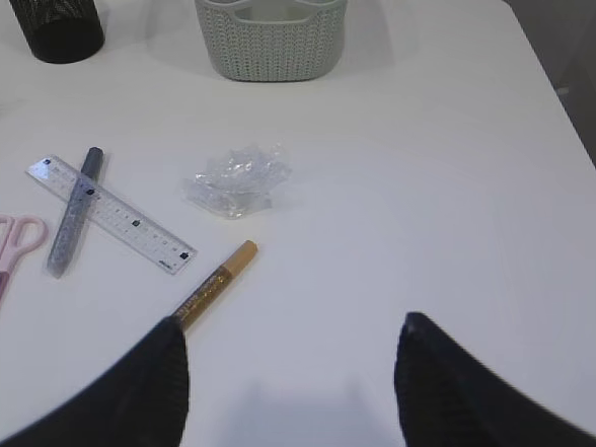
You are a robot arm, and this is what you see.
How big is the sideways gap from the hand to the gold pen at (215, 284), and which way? It's 52 millimetres to the left.
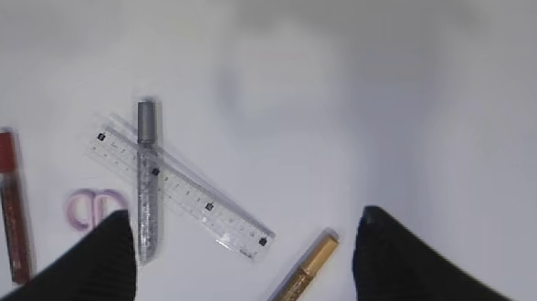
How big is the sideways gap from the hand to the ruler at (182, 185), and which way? It's 44 millimetres to the left.
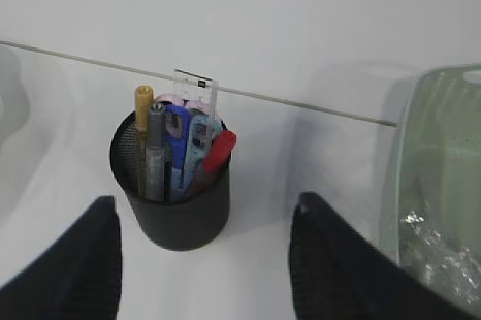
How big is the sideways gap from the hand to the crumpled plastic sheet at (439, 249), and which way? It's 166 millimetres to the right.
